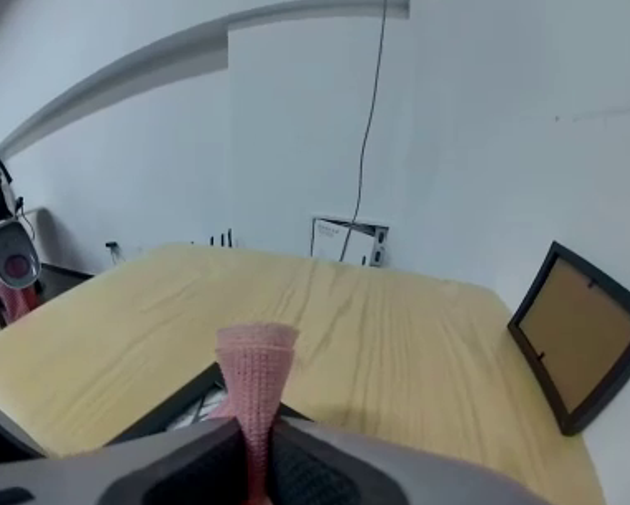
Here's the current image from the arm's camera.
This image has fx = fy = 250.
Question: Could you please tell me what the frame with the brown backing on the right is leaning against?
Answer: The frame is leaning against the white wall.

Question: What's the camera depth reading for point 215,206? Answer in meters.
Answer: About 1.173 meters

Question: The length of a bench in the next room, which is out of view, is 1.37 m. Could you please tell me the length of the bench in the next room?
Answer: It is 1.37 m.

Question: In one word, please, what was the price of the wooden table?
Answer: Unknown

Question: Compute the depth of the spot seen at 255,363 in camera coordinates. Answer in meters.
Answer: About 0.090 meters

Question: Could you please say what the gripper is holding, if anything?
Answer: The gripper is holding a pink textured cloth.

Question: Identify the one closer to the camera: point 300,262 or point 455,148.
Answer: Point 300,262

